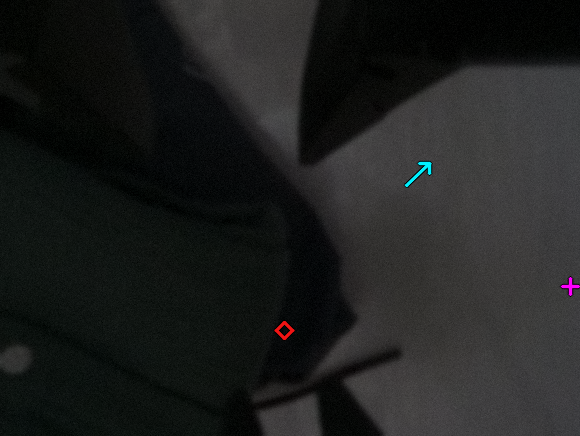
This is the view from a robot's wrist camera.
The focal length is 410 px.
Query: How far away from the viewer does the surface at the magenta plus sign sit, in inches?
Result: 8.3 in
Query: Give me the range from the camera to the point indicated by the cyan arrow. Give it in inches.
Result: 7.8 in
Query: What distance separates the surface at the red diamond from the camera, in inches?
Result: 8.0 in
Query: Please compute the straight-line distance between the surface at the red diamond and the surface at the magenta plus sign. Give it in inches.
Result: 5.7 in
